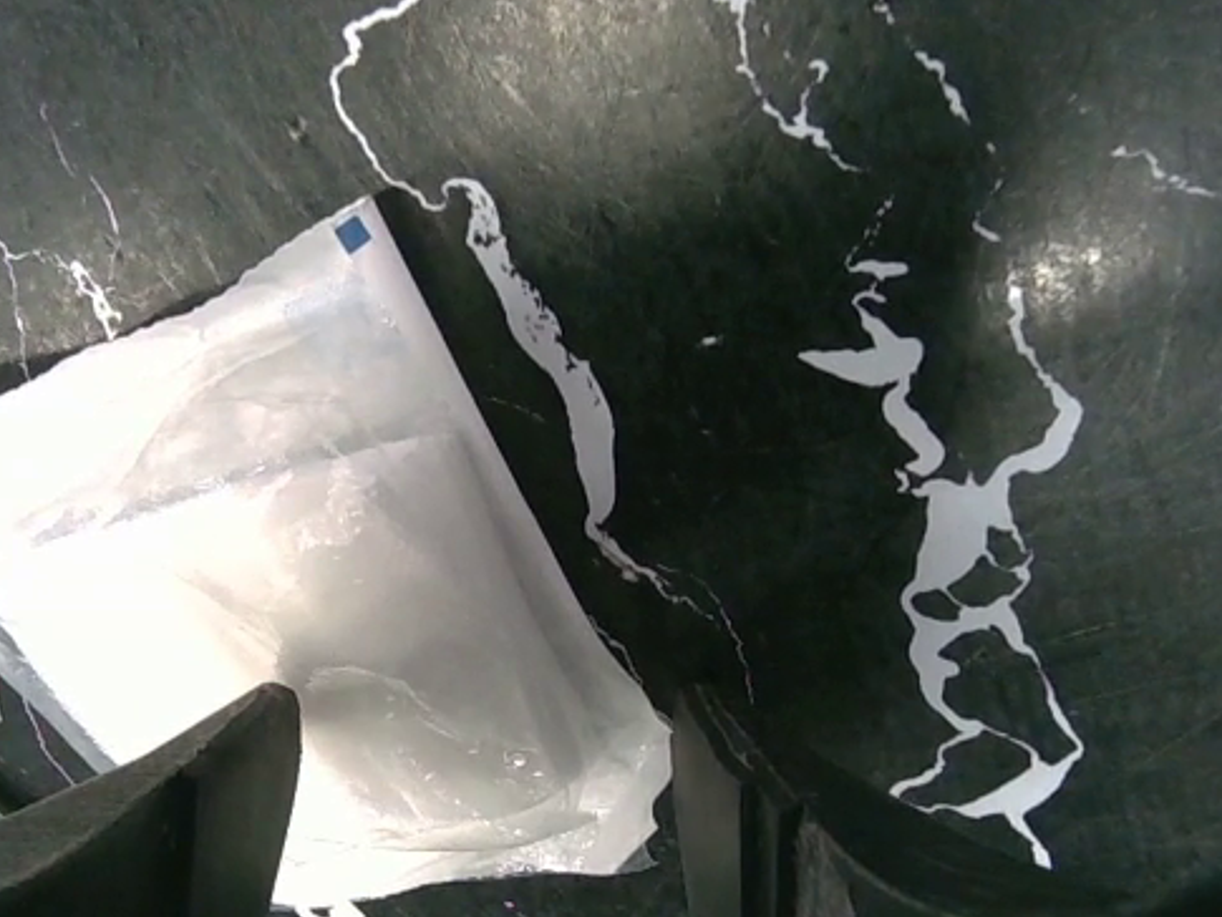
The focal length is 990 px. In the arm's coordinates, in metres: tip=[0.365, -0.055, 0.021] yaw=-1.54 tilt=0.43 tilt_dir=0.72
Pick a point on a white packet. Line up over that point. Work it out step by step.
White packet: at (285, 558)
Going straight down, the gripper lands at: (484, 700)
Gap right in the picture ~ -0.025 m
Gap up in the picture ~ 0.026 m
Picture right, in the arm's axes = (cos(yaw), sin(yaw)) = (cos(-1.54), sin(-1.54)) = (0.031, -1.000)
Picture up, in the arm's axes = (-sin(yaw), cos(yaw)) = (1.000, 0.031)
Move = gap right * picture right + gap up * picture up = -0.025 * (0.031, -1.000) + 0.026 * (1.000, 0.031) = (0.025, 0.026) m
Target = tip + move = (0.365, -0.055) + (0.025, 0.026) = (0.390, -0.029) m
Length of the move = sqrt(0.025**2 + 0.026**2) = 0.036 m
Lined up before moving (within 0.02 m)? 0.036 >= 0.02, so no
